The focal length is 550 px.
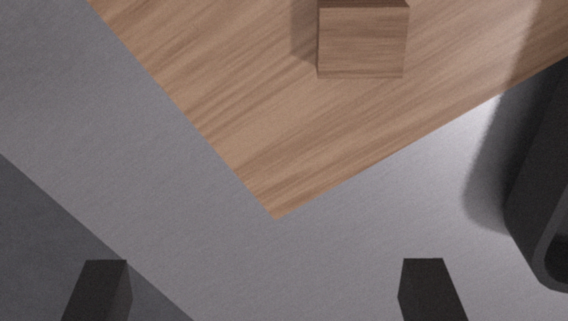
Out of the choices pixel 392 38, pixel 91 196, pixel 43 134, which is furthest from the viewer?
pixel 91 196

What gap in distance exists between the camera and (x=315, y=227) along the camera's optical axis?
40.8cm

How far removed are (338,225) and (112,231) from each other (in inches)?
6.58

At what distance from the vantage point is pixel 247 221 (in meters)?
0.405

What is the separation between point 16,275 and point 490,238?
1.480m

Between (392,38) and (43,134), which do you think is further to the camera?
(43,134)

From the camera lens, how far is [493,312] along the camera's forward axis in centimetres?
45.5

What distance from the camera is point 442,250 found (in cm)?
42.1

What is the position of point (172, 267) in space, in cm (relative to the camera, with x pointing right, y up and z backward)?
(-8.6, -8.3, -42.6)

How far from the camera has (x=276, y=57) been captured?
1.116 feet

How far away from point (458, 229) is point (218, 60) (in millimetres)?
217

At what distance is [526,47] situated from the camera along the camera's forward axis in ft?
1.112

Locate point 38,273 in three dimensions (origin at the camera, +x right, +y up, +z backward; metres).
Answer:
(-0.690, -0.317, -1.548)

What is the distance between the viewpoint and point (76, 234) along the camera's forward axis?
1.482 metres

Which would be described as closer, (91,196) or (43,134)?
(43,134)

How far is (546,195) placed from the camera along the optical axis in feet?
1.140

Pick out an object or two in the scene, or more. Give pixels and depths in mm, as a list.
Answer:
- block (361,39): 312 mm

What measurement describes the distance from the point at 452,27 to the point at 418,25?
2.1 centimetres
